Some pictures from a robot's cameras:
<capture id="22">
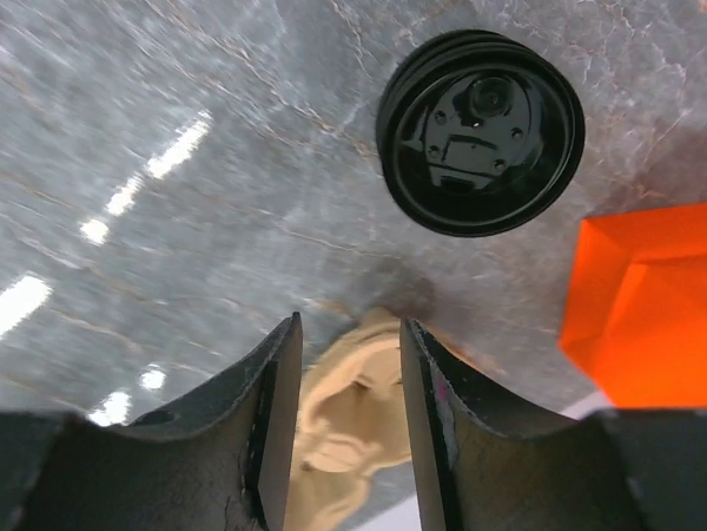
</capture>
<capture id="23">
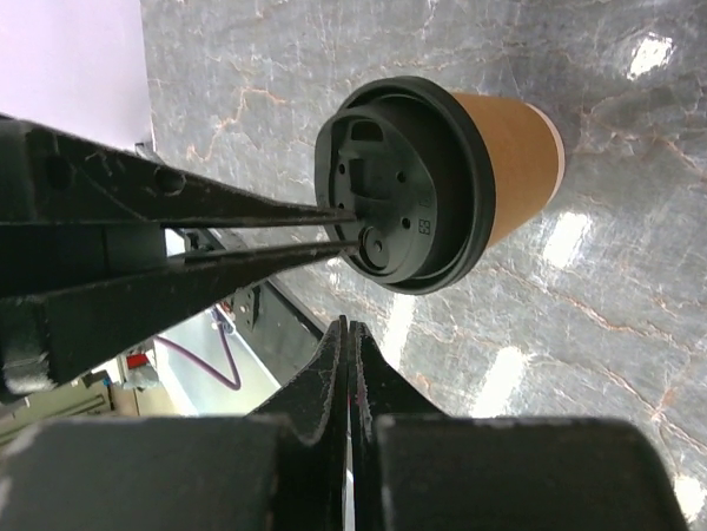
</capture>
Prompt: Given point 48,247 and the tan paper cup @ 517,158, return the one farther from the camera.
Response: the tan paper cup @ 517,158

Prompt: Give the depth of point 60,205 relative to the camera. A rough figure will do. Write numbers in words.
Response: ten centimetres

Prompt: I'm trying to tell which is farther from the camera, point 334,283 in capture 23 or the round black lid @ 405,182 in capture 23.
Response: point 334,283 in capture 23

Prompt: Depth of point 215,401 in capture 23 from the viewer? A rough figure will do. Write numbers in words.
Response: eighty centimetres

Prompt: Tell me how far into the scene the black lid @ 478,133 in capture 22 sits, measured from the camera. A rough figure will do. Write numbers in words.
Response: twenty-two centimetres

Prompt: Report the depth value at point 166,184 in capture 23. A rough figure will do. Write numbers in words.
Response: thirteen centimetres

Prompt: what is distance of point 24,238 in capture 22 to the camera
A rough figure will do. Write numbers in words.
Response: twenty-five centimetres

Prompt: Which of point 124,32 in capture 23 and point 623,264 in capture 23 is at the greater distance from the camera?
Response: point 124,32 in capture 23

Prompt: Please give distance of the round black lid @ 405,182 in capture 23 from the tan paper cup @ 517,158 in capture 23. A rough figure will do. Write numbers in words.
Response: five centimetres

